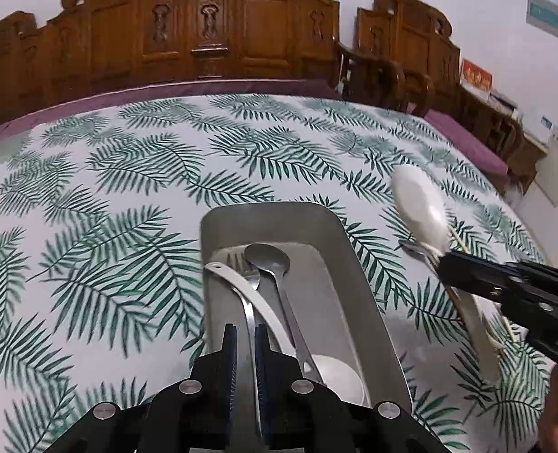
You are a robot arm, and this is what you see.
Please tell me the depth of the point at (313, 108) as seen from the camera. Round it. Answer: About 24 in.
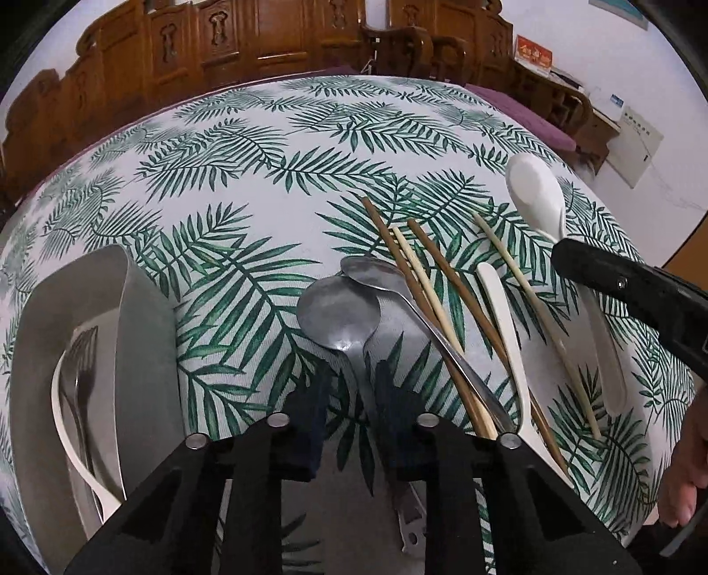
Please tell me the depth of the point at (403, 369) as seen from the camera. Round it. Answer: About 5 in.
